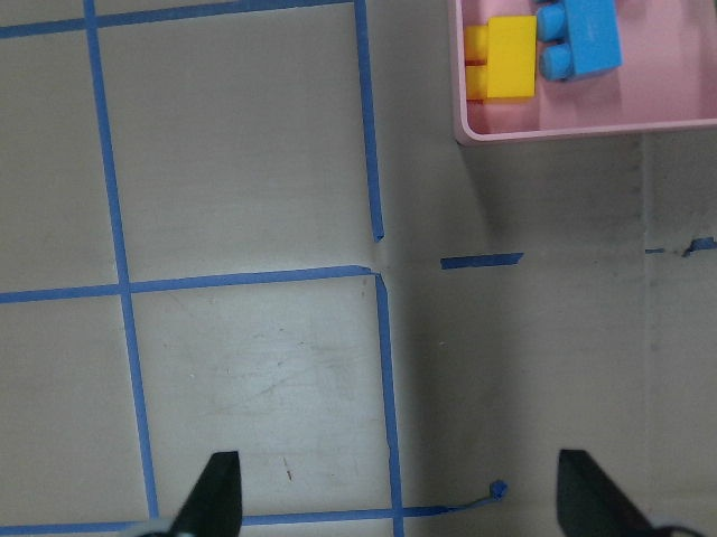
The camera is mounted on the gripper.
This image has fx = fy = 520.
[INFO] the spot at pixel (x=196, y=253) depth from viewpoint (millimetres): 489
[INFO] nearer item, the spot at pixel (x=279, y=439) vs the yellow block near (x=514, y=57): yellow block near (x=514, y=57)
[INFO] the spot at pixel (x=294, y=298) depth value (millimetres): 489
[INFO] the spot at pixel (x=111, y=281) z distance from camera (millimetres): 496
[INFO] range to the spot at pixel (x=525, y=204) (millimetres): 469
